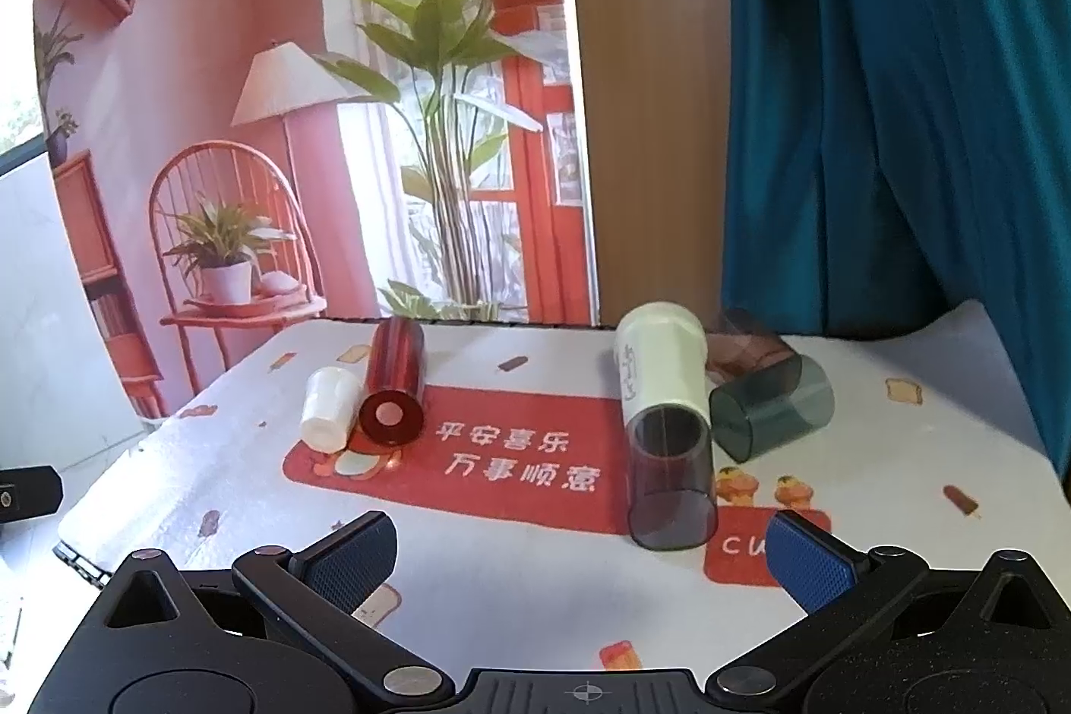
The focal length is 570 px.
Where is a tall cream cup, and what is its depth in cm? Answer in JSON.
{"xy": [661, 368], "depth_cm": 46.1}
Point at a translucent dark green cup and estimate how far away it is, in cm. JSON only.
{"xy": [772, 409], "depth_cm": 43.6}
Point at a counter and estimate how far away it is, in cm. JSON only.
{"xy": [988, 459], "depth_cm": 41.1}
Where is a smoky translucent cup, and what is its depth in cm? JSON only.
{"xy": [673, 485], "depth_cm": 35.8}
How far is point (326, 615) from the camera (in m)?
0.070
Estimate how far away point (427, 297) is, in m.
0.952
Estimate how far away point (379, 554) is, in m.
0.121
